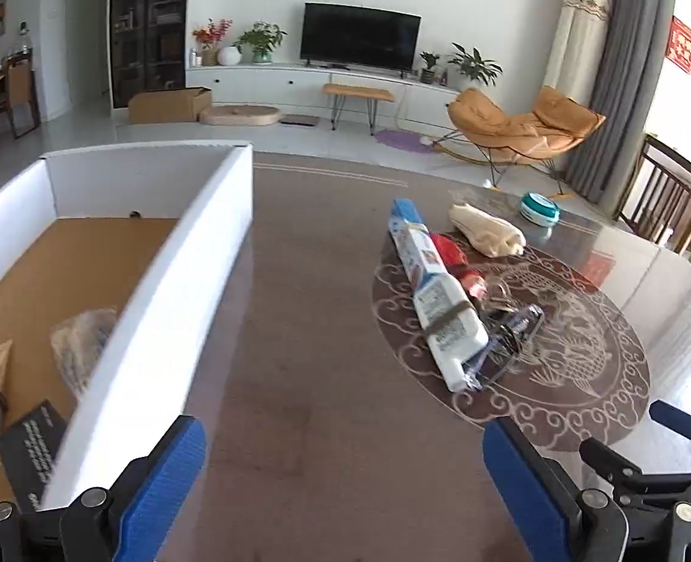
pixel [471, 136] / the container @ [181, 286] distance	1998mm.
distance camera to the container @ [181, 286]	236mm.
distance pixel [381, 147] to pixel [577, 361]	2202mm.
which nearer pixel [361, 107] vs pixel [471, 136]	Pixel [471, 136].
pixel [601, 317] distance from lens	406mm.
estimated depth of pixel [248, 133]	2371mm.
